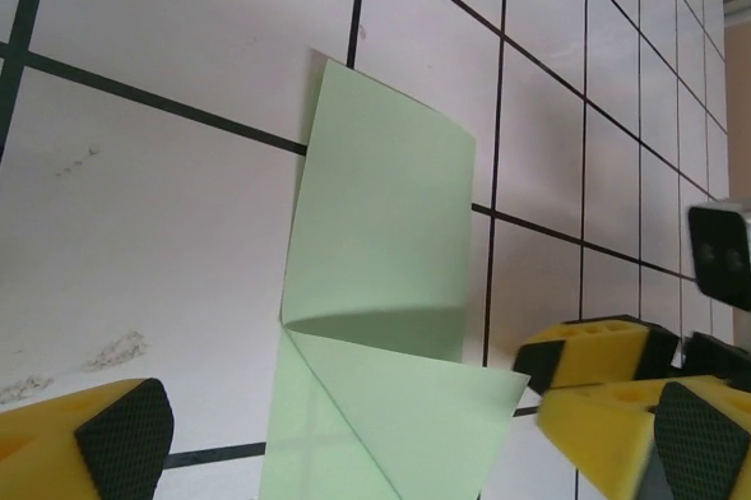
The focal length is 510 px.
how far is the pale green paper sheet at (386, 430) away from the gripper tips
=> approximately 112 mm
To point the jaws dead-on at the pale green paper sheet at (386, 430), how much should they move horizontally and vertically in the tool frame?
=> left 9 mm; down 88 mm
